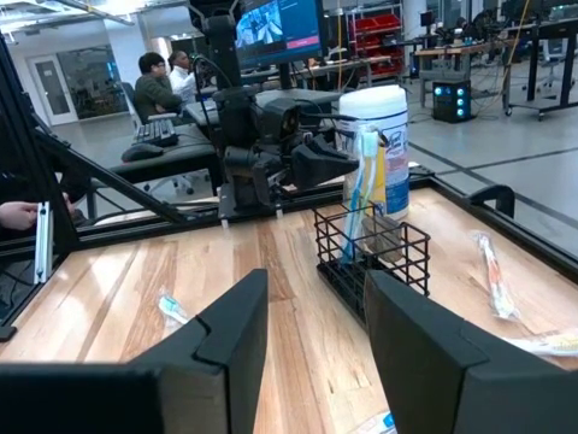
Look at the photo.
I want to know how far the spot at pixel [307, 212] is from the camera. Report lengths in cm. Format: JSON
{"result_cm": 76.1}
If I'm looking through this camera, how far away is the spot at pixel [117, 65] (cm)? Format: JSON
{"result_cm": 449.9}
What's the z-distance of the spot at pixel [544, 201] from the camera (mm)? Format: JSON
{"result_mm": 2551}
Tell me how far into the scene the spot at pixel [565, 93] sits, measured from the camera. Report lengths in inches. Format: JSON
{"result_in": 176.2}
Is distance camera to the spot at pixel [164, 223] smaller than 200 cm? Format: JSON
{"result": true}
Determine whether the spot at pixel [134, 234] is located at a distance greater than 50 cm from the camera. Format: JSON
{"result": true}
